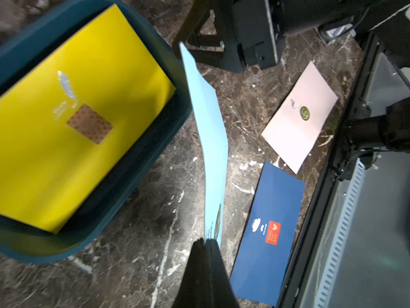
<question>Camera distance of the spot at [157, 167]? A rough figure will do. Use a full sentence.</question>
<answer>The spot at [157, 167] has a depth from the camera of 25 centimetres.</answer>
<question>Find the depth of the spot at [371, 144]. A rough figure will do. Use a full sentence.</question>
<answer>The range from the camera to the spot at [371, 144] is 38 centimetres.</answer>
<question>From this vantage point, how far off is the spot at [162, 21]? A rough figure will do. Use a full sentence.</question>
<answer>The camera sees the spot at [162, 21] at a depth of 27 centimetres.</answer>
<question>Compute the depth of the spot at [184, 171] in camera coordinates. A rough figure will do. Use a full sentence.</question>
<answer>The depth at the spot at [184, 171] is 27 centimetres.</answer>
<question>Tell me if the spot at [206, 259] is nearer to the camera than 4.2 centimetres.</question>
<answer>no</answer>
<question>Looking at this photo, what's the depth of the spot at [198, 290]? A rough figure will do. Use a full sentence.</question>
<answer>The z-distance from the camera to the spot at [198, 290] is 6 centimetres.</answer>
